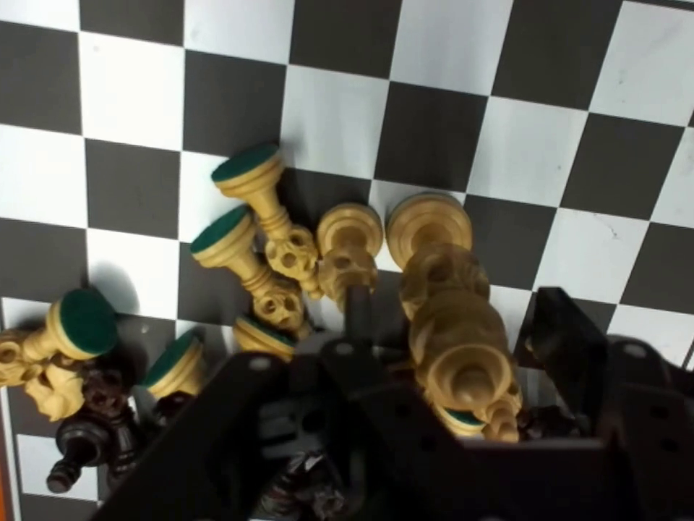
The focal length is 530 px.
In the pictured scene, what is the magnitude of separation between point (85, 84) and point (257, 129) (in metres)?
0.069

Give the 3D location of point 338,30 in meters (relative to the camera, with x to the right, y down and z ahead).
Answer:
(-0.003, -0.086, 0.200)

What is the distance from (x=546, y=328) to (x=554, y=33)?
115mm

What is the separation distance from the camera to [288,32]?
0.660ft

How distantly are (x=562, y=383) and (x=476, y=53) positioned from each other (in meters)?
0.127

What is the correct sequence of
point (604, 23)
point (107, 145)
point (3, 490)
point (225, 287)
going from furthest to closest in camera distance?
point (3, 490) → point (225, 287) → point (107, 145) → point (604, 23)

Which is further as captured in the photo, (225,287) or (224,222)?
(225,287)

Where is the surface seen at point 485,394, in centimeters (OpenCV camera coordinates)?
(3.5, 3.3, 13.2)

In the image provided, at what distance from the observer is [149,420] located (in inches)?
10.63

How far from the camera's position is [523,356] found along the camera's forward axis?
0.247 metres

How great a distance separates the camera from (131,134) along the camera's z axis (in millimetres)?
219

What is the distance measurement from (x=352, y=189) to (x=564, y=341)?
0.112 meters

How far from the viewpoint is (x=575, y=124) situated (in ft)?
0.685

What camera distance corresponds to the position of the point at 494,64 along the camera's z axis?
202 millimetres

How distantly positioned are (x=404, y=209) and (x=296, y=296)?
0.059 m

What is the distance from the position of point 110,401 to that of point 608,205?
237 mm

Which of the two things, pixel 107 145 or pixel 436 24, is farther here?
pixel 107 145

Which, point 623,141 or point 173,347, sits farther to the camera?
point 173,347

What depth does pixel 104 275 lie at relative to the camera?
244 mm

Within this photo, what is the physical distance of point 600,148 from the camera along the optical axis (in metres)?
0.212

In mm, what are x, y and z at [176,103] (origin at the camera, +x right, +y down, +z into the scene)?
(-68, -63, 213)

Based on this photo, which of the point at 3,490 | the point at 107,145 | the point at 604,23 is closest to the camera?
the point at 604,23

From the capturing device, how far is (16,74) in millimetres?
212
